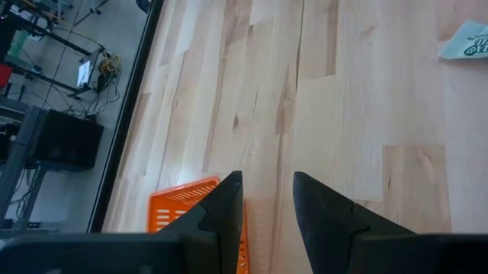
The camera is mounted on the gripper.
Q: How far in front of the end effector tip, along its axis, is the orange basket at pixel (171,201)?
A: about 15.8 centimetres
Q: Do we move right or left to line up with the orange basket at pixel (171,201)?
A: left
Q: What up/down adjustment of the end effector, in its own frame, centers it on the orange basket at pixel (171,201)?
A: down 11.7 centimetres
